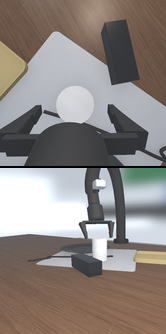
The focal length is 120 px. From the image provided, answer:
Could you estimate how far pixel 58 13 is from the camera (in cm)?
27.0

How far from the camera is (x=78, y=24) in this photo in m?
0.269

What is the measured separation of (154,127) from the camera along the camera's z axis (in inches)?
9.87

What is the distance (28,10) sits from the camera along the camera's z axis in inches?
10.51

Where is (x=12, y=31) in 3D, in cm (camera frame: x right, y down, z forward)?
(-15.4, -11.3, 26.1)

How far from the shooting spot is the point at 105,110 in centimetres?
25.0

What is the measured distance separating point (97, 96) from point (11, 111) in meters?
0.181

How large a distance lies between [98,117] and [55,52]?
16.6cm

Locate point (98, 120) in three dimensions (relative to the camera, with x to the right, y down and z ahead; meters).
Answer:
(0.033, 0.078, 0.247)

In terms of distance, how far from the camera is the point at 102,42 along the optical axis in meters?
0.267

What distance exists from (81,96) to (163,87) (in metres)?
0.206

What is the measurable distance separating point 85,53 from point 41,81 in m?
0.112

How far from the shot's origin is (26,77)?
0.250 meters

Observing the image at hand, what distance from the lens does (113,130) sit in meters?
0.246

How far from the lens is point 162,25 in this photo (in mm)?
278

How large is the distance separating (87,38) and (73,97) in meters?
0.158

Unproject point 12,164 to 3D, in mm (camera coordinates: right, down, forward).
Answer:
(-138, 160, 231)
